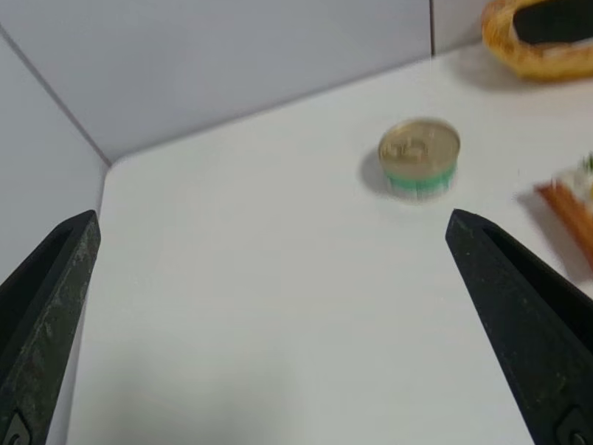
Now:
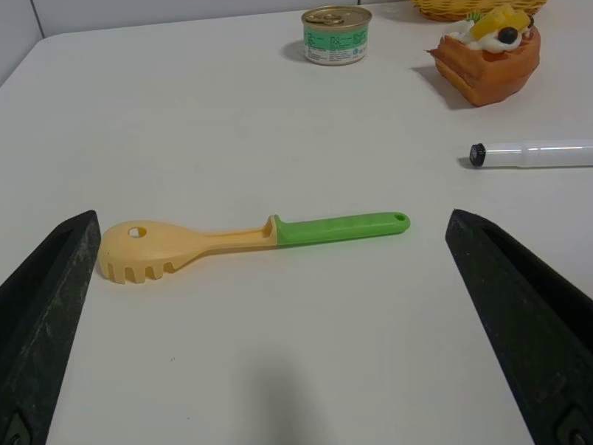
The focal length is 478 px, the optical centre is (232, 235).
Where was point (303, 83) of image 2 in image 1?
[391, 238]
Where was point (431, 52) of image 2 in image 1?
[541, 192]
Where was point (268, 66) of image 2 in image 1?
[348, 207]
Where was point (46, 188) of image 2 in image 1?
[171, 437]
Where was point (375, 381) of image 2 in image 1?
out of view
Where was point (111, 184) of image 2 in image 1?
[229, 430]
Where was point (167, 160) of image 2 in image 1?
[273, 390]
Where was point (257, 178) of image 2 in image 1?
[368, 421]
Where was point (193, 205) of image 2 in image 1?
out of view
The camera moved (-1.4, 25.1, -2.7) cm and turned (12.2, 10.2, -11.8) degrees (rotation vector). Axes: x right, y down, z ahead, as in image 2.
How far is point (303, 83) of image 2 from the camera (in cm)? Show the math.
Same point in image 1: (391, 238)
Lens distortion: small
Without the rotation = (391, 238) rotated by (-12.2, -10.2, 11.8) degrees = (290, 363)
Shift in y = 363 - 83 = 280 px
Pixels from centre = 363 - 235 = 128 px
Depth = (focal length * move down - pixels from centre * move ahead) / shift = (478 * 25.1 - 128 * (-2.7)) / 280 = (11997.8 - (-345.6)) / 280 = 12343.4 / 280 = 44.1 cm
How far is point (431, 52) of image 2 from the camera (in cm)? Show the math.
Same point in image 1: (541, 192)
Lens distortion: small
Without the rotation = (541, 192) rotated by (-12.2, -10.2, 11.8) degrees = (428, 344)
Shift in y = 344 - 52 = 292 px
Pixels from centre = 344 - 235 = 109 px
Depth = (focal length * move down - pixels from centre * move ahead) / shift = (478 * 25.1 - 109 * (-2.7)) / 292 = (11997.8 - (-294.3)) / 292 = 12292.1 / 292 = 42.1 cm
